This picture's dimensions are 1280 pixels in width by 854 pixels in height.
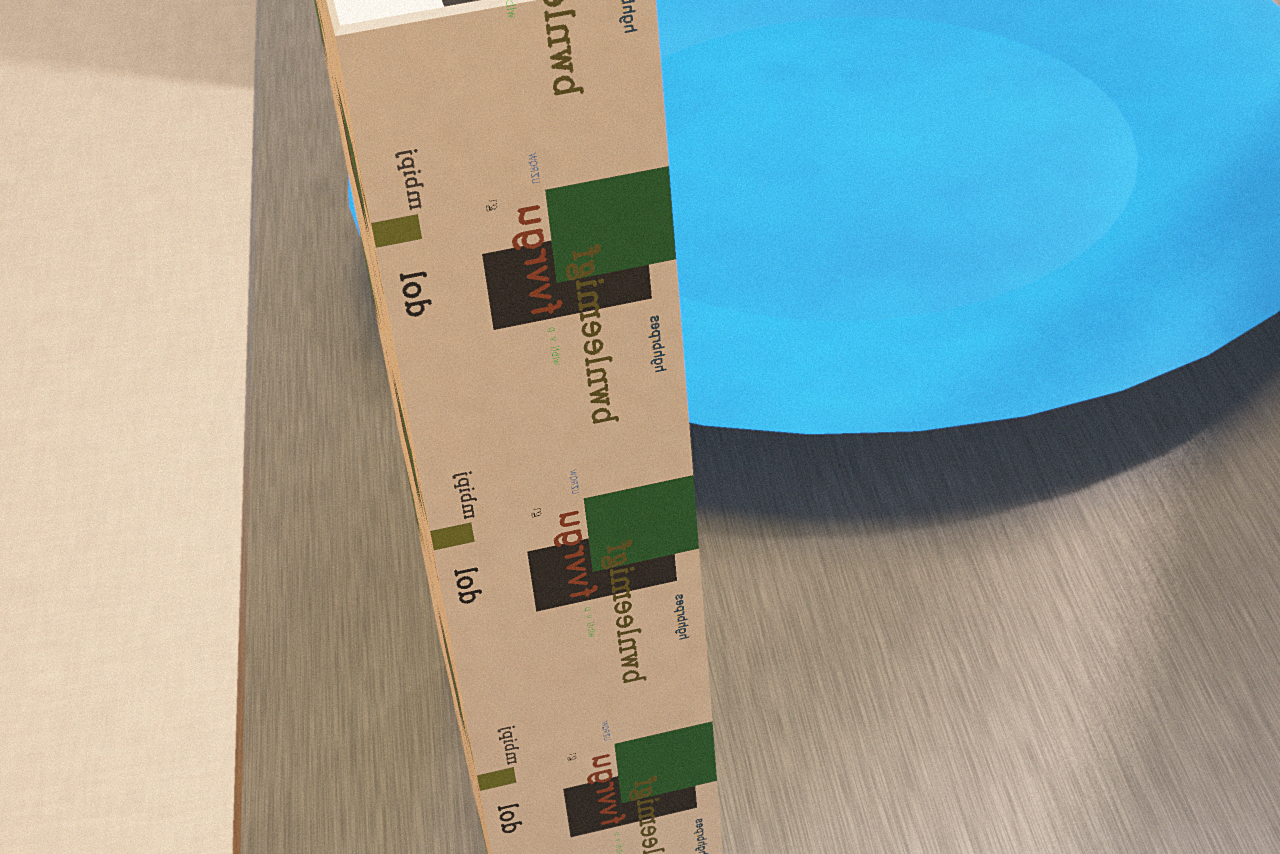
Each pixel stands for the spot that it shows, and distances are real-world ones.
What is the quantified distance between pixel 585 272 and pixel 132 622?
5.151 feet

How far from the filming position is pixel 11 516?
1876 millimetres

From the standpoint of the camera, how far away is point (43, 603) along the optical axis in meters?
1.778

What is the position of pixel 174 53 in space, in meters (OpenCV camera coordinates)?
(-0.598, -0.480, 2.572)

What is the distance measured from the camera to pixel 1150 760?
37.2cm

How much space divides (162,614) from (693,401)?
1.392 metres

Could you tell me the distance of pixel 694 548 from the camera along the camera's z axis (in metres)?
0.288

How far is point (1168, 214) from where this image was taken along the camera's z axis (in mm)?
497

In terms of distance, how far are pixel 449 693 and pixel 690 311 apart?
0.127m

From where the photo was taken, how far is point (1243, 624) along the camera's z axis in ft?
1.304

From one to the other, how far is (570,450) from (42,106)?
7.777 ft

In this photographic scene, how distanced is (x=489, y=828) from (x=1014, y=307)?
0.706ft

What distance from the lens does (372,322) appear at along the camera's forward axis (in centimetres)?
50.1

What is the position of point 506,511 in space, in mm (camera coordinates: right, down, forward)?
(-18, 12, 275)

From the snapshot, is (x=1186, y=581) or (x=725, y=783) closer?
(x=725, y=783)

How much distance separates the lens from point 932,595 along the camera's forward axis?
0.410 meters

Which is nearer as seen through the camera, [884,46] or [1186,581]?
[1186,581]

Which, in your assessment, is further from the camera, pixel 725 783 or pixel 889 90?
pixel 889 90

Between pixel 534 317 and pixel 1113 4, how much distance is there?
1.211ft

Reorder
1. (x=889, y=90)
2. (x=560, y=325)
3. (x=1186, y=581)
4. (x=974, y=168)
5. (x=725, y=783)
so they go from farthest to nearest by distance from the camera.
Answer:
1. (x=889, y=90)
2. (x=974, y=168)
3. (x=1186, y=581)
4. (x=725, y=783)
5. (x=560, y=325)

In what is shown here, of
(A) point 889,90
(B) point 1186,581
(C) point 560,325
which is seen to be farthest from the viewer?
(A) point 889,90

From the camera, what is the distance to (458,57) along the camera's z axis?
0.232 m

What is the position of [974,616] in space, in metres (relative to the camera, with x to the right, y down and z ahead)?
(0.068, 0.038, 0.405)
